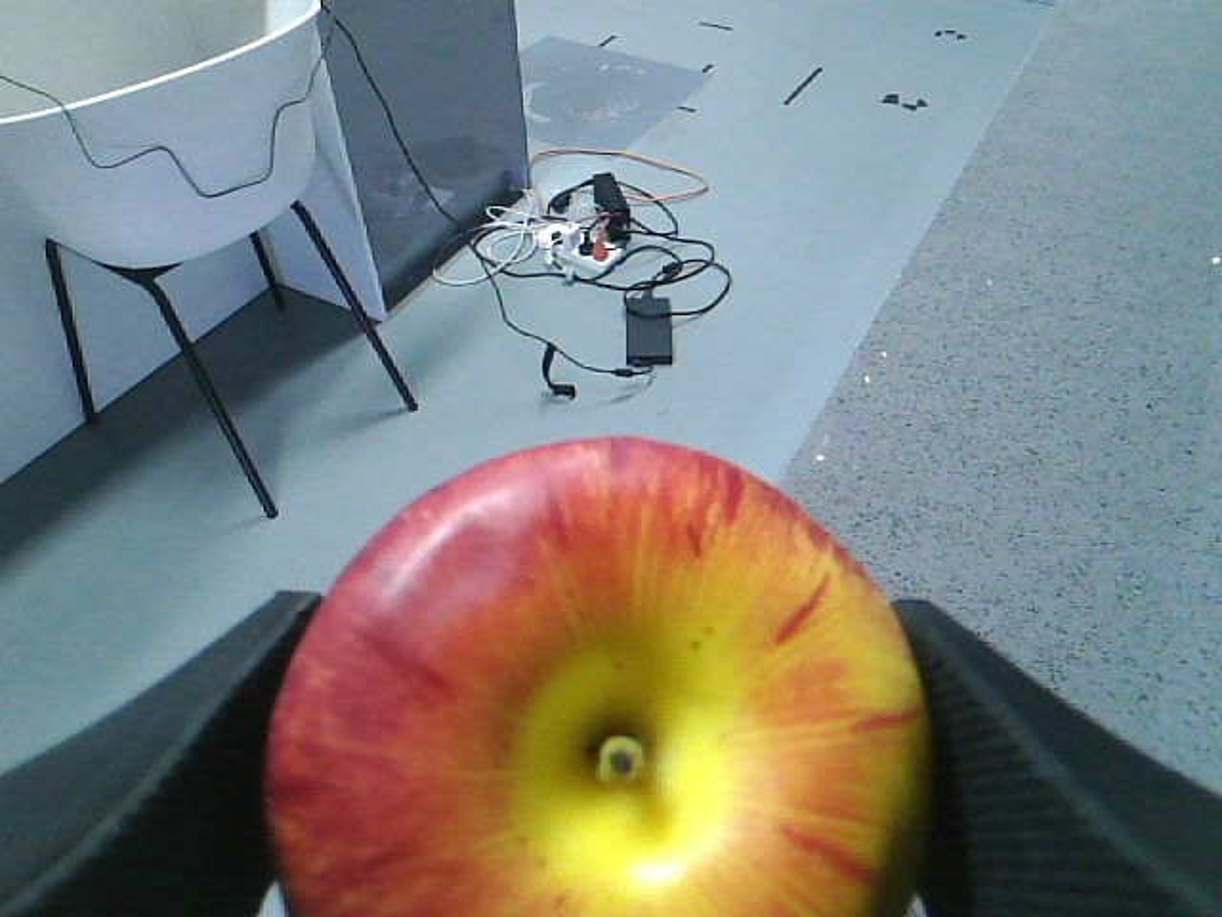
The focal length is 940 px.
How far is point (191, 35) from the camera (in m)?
1.782
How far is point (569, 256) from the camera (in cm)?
223.2
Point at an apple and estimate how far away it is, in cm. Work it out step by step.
Pixel: (604, 686)
Endpoints: (287, 677), (917, 677)
Apparent span = 917 - 287 = 630 px
True span ~ 6.5 cm
Distance = focal length * true span / apparent span = 940 * 6.5 / 630 = 9.7 cm
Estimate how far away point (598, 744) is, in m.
0.097
